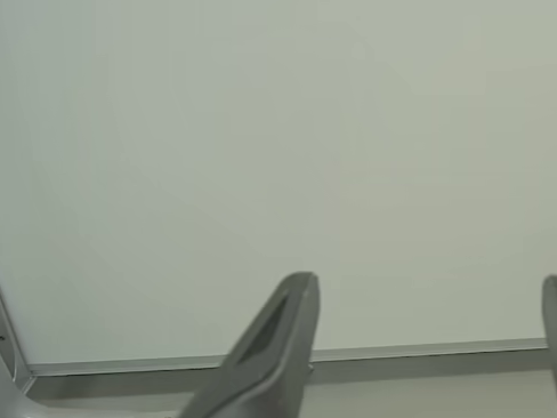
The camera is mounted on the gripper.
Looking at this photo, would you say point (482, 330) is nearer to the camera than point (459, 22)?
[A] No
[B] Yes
[A] No

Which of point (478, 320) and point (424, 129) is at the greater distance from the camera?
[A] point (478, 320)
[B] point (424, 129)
[A] point (478, 320)

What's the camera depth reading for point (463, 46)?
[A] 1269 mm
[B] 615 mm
[B] 615 mm

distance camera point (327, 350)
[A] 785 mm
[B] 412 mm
[A] 785 mm

